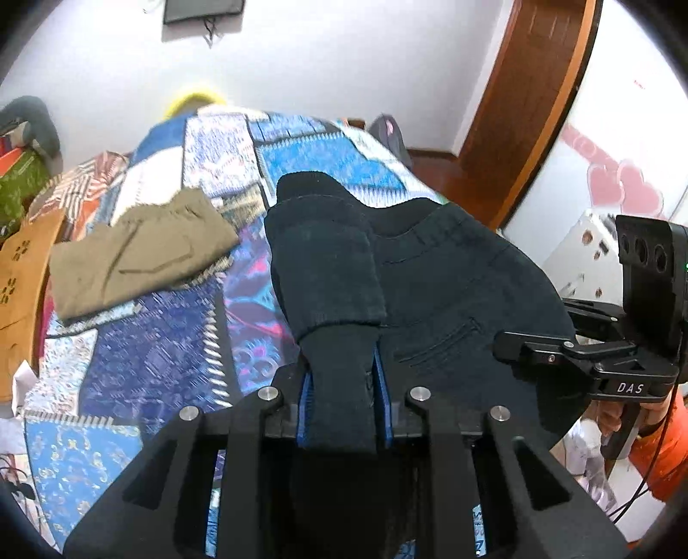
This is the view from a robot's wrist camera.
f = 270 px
**Tell me if the folded black pants near [430, 293] is beyond 3 in from the camera.**
Yes.

**Along the viewing direction, how far away is the patchwork bedspread near [164, 357] (inches)?**
About 9.1 in.

**The wooden door near [529, 108] vs the spot at [210, 197], which is nearer the lens?**
The spot at [210, 197].

